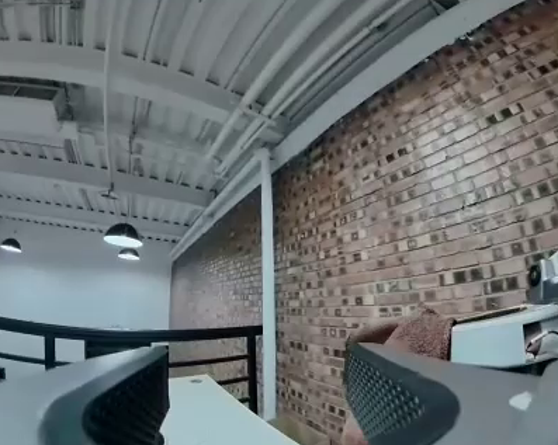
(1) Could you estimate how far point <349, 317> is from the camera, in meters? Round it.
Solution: 1.1
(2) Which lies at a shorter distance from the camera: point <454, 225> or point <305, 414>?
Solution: point <454, 225>
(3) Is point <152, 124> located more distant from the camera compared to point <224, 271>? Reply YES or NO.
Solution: NO.
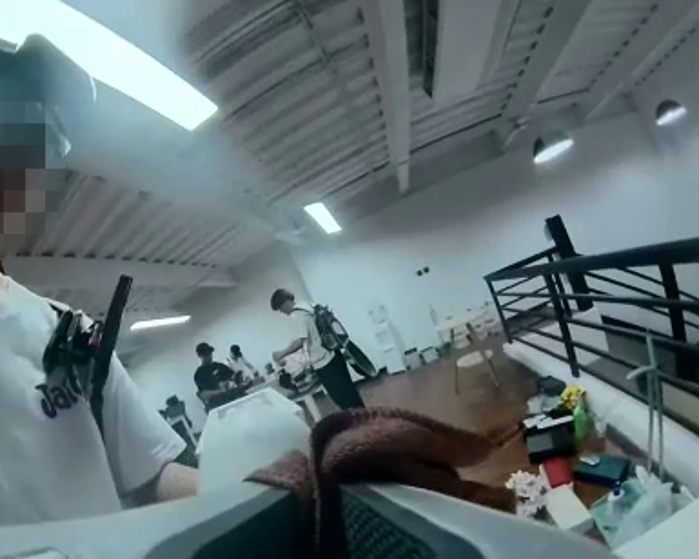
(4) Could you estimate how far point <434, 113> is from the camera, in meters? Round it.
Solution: 3.2
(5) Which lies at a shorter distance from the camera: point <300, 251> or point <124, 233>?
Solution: point <124, 233>
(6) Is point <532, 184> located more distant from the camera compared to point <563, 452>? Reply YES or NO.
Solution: YES.
